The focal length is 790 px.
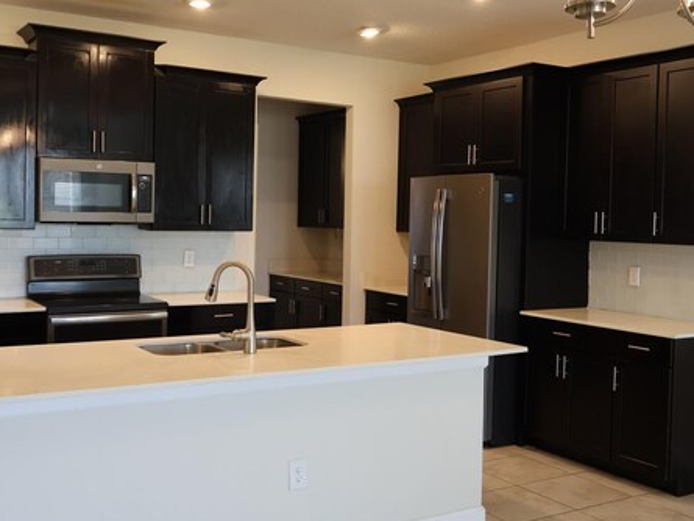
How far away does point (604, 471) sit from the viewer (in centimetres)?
469

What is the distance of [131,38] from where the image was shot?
495 cm

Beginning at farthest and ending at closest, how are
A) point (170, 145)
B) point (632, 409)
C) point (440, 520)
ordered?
1. point (170, 145)
2. point (632, 409)
3. point (440, 520)

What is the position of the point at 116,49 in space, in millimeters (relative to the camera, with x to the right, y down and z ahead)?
(-1444, -1322, 4925)

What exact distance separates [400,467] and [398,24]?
3095mm

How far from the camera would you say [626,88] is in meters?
4.78

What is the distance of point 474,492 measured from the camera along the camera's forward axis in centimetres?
376

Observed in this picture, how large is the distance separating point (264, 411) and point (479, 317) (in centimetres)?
231

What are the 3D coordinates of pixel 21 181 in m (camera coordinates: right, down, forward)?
(-1.96, -0.47, 4.76)

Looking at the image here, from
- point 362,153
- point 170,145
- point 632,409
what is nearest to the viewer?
point 632,409

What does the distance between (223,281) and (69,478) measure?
3.22 metres

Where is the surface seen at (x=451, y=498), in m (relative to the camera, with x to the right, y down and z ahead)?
(0.48, 1.10, 3.68)

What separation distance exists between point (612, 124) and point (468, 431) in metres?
2.28

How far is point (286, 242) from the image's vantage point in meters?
7.76

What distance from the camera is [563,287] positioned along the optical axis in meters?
5.35

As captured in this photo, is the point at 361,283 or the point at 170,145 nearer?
the point at 170,145

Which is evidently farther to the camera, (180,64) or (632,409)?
(180,64)

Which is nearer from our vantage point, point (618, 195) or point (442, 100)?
point (618, 195)

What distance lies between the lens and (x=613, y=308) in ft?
17.2

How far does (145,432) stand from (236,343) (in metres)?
0.83

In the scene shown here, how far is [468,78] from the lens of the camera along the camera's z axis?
5487 mm

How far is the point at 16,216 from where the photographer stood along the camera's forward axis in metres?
4.77

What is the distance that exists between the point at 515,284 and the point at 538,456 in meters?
1.09
